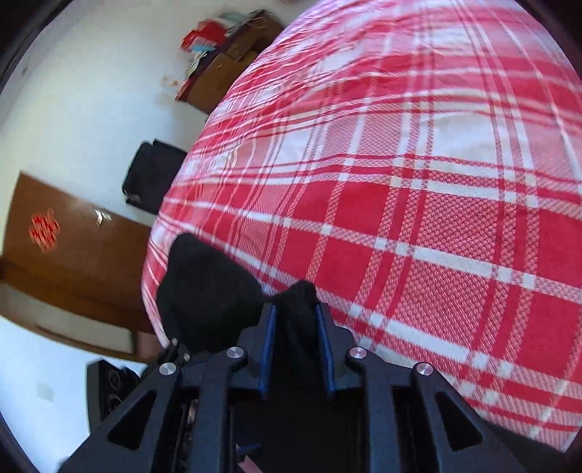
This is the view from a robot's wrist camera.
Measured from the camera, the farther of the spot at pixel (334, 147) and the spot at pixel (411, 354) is the spot at pixel (334, 147).
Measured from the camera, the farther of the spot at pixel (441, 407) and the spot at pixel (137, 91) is the spot at pixel (137, 91).
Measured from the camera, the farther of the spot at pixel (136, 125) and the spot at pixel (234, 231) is the spot at pixel (136, 125).
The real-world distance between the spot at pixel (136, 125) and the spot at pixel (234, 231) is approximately 213.3 centimeters.
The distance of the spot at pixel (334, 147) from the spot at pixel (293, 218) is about 7.0 centimeters.
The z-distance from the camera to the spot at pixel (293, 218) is 17.7 centimeters.
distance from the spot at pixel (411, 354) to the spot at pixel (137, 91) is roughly 245.6 centimeters
